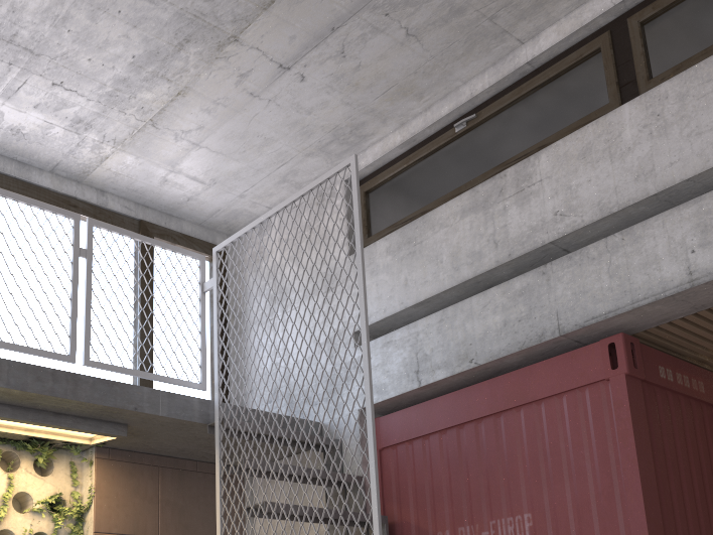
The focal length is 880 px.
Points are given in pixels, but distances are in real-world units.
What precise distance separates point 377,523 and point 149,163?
3.49m

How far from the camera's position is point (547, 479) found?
478 cm

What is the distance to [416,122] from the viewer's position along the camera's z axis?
20.4 ft

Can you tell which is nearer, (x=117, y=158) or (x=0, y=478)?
(x=0, y=478)

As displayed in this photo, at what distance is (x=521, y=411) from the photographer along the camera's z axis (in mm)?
5037

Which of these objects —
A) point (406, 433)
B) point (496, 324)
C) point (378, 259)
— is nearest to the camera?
point (496, 324)

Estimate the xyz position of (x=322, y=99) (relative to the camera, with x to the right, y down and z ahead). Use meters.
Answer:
(-0.22, -1.06, 6.00)

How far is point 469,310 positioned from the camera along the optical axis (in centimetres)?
538

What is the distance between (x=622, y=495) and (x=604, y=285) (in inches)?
43.2

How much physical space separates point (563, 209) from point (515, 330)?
72 centimetres

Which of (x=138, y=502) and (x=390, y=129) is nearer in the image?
(x=138, y=502)

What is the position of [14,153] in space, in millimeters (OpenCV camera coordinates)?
(-2369, -774, 6295)

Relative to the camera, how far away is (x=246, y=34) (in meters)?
5.43

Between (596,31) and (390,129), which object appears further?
(390,129)

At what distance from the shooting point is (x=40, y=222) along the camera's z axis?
20.8ft

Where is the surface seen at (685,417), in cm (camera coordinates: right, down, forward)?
(186, 85, 498)

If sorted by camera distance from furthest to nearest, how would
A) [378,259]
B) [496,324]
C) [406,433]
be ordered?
[378,259]
[406,433]
[496,324]

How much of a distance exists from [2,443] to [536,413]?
3.31 m

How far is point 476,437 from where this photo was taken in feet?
17.1

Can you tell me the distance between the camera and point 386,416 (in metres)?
5.79

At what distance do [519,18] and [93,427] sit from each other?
136 inches

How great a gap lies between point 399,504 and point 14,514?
8.02 feet

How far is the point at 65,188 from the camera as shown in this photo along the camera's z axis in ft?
21.5
